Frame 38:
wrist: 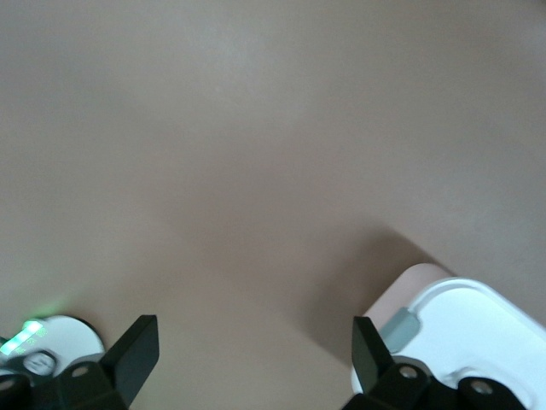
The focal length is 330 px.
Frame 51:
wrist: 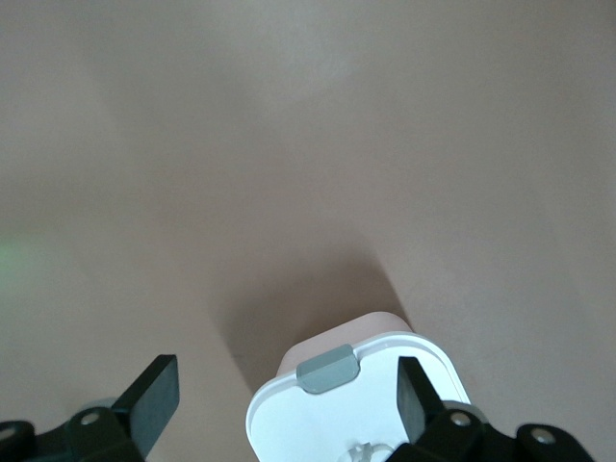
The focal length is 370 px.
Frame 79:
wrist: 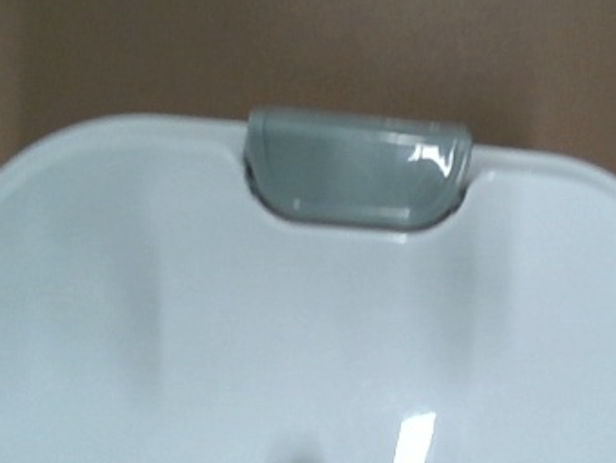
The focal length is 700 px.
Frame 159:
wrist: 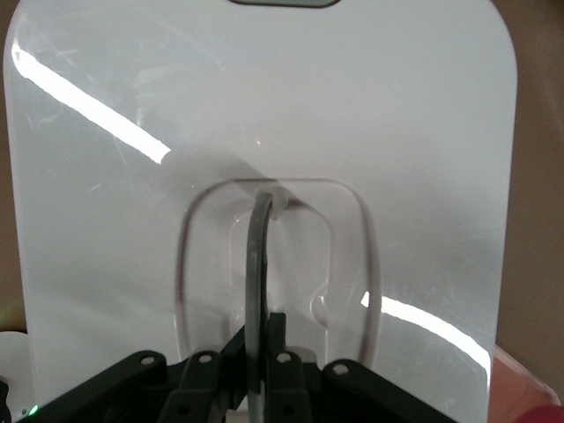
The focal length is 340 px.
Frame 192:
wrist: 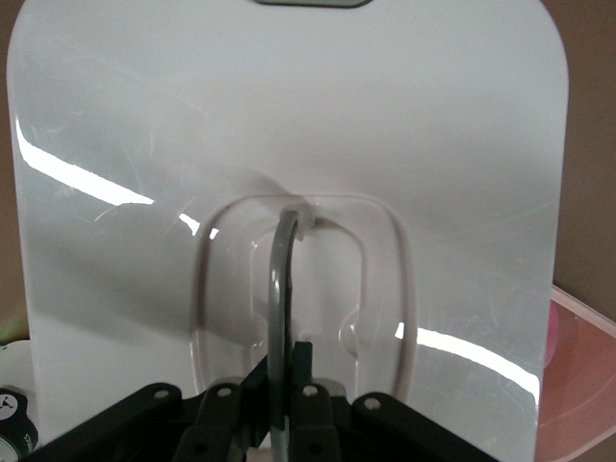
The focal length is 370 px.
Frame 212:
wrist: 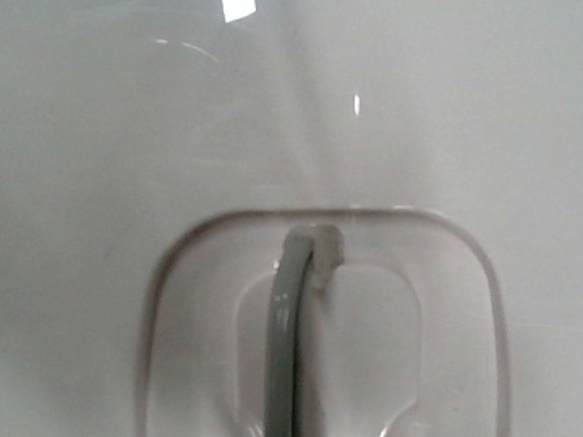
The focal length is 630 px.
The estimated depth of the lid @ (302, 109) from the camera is 15.7 cm.
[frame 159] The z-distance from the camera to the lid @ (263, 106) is 15.1 cm.
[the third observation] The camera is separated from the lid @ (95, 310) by 21.0 cm.
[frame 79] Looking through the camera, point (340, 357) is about 20.8 cm away.
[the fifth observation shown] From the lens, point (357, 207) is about 16.3 cm away.
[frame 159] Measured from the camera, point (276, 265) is 16.7 cm away.
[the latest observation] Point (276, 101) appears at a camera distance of 15.7 cm.
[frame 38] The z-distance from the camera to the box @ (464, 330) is 43.6 cm.
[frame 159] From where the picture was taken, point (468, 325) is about 18.1 cm away.
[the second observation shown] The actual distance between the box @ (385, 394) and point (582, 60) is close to 47.5 cm.
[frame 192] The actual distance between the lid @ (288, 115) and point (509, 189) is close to 10.2 cm.
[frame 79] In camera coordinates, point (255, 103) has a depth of 36.1 cm.
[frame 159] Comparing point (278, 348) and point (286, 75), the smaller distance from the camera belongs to point (278, 348).
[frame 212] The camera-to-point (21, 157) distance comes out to 15.9 cm.
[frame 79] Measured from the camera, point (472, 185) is 20.6 cm away.
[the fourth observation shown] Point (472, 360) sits 18.6 cm from the camera.
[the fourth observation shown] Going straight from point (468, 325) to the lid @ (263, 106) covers 15.5 cm.
